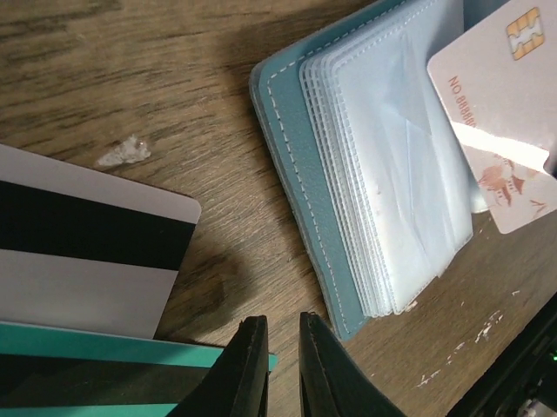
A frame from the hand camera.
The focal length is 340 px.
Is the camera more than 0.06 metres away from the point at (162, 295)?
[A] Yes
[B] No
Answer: A
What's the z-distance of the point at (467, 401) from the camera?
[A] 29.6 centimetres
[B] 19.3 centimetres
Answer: A
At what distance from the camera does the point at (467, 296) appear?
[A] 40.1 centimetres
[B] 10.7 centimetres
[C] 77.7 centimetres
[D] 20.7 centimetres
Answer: D
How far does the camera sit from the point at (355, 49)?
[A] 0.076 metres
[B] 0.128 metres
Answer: A
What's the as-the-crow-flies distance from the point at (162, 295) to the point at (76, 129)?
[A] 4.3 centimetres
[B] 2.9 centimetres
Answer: A
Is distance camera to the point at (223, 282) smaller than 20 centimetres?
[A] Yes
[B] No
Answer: A
